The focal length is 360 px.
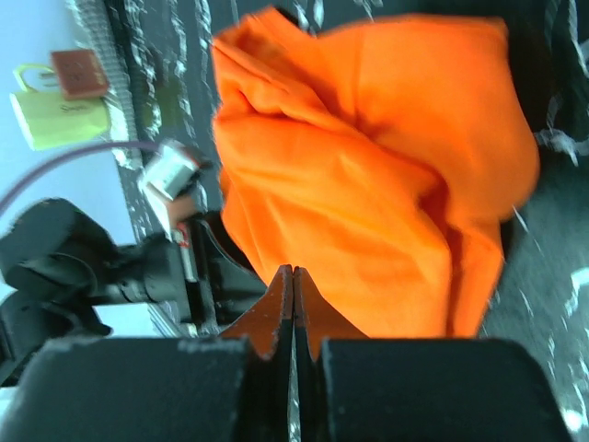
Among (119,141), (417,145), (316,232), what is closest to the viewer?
(417,145)

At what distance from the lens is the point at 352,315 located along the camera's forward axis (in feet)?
0.756

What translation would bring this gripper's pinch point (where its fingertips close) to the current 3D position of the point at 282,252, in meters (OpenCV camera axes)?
(-0.009, 0.000, 0.100)

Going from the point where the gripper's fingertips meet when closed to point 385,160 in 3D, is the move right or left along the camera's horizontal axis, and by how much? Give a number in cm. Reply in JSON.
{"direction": "right", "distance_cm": 4.4}

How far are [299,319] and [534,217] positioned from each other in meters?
0.134

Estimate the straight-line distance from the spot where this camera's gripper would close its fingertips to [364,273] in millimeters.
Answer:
79

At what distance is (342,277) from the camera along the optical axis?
0.734ft

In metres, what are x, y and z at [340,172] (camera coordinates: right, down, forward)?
(0.022, -0.027, 0.190)

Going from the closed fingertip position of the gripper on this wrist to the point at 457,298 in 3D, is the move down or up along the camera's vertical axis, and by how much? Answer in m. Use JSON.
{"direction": "down", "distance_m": 0.021}

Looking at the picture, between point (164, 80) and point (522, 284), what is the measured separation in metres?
0.398

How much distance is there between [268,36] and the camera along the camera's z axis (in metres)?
0.236

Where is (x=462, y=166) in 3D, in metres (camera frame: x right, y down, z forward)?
(0.073, -0.026, 0.159)

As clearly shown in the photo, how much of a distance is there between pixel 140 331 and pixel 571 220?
3.133 ft

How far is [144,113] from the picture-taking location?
48.6 centimetres

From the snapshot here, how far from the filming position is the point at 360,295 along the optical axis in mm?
223

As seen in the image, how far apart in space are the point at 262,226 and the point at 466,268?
0.133 m

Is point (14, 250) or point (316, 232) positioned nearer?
point (316, 232)

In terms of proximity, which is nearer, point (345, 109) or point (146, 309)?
point (345, 109)

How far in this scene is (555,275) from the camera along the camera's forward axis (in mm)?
165

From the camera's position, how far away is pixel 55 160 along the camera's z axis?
2.016 ft

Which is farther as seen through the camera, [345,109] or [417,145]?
[345,109]

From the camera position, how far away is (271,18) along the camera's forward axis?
23.6 centimetres

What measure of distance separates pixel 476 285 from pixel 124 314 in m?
0.859

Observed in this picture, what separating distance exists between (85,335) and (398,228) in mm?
277

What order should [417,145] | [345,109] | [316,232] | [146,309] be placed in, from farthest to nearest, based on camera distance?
1. [146,309]
2. [316,232]
3. [345,109]
4. [417,145]

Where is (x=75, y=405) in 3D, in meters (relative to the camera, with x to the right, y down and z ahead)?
(-0.019, 0.015, 0.030)

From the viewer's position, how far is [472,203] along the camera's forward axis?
0.520 ft
